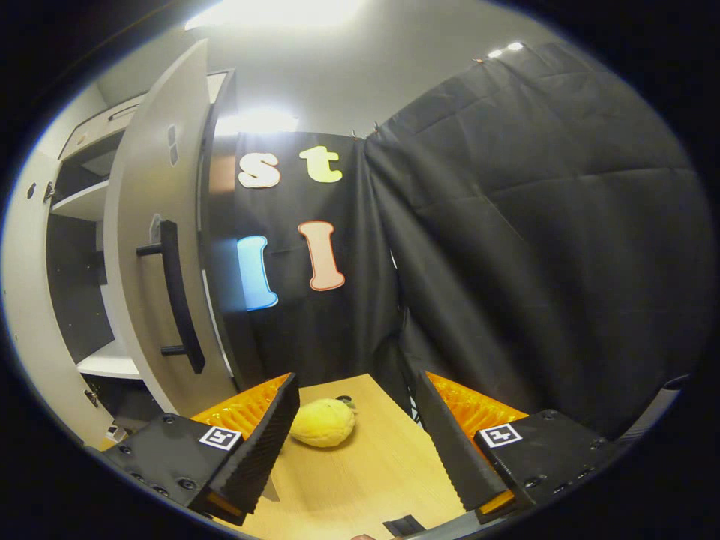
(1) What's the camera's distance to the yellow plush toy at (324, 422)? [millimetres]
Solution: Maybe 517 millimetres.
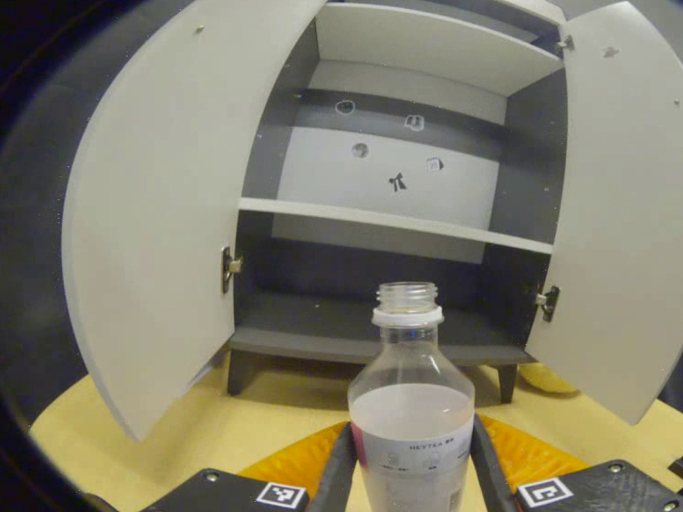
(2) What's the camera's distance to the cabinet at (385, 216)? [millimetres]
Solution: Maybe 376 millimetres.
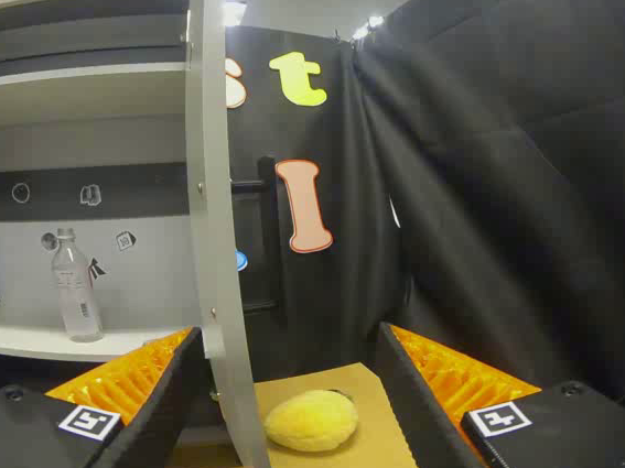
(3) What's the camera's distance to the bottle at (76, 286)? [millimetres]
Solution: Maybe 542 millimetres.
